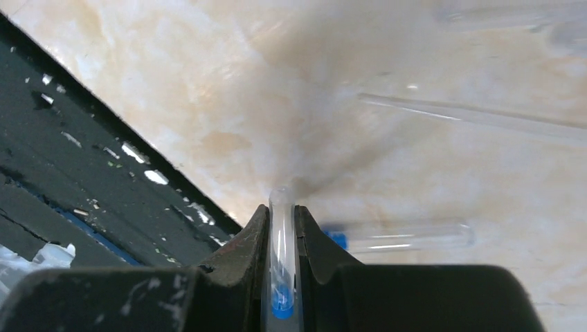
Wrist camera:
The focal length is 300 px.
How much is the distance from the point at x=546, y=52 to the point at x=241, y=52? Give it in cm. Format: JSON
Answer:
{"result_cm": 12.4}
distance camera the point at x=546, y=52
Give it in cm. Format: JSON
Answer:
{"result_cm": 11.9}
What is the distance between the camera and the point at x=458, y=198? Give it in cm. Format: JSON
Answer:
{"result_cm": 15.4}
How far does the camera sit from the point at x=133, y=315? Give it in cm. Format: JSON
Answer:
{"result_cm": 3.0}
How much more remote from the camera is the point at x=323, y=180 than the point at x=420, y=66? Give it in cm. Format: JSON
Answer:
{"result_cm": 2.9}
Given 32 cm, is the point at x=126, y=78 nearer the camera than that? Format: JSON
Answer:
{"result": true}
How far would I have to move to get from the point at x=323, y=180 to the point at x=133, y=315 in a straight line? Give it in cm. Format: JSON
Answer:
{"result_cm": 12.8}
